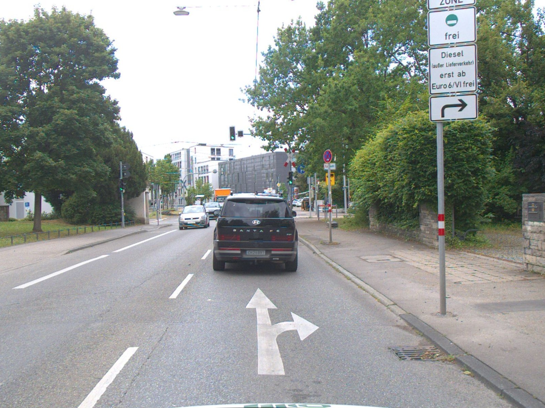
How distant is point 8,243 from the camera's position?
76.4ft

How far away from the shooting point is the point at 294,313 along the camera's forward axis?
7.67 metres

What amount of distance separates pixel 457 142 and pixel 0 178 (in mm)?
22552

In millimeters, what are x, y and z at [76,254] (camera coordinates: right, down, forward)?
(-6803, 1687, 18937)

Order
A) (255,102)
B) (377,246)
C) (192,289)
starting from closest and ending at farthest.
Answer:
1. (192,289)
2. (377,246)
3. (255,102)

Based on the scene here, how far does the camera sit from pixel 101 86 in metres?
31.4

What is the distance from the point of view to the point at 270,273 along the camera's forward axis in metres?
12.0

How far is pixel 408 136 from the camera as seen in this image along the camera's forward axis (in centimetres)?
1587

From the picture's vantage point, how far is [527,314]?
7.16m

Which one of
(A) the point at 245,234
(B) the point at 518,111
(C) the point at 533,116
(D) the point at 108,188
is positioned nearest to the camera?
(A) the point at 245,234

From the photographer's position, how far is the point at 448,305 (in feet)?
25.1

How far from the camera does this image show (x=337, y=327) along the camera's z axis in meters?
7.00

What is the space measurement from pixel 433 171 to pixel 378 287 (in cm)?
670

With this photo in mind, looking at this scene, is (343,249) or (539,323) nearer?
(539,323)

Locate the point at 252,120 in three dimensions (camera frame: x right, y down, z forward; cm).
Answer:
(-124, -490, 3384)

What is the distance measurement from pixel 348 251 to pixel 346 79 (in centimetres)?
1106

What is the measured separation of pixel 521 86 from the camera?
20118 millimetres

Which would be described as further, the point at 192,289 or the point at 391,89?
the point at 391,89

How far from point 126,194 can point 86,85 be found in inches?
537

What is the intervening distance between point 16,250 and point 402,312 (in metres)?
16.9

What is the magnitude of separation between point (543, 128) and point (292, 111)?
559 inches

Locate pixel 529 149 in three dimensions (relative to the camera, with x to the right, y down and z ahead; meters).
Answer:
(9.52, -1.94, 20.65)

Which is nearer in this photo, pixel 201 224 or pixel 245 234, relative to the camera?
pixel 245 234
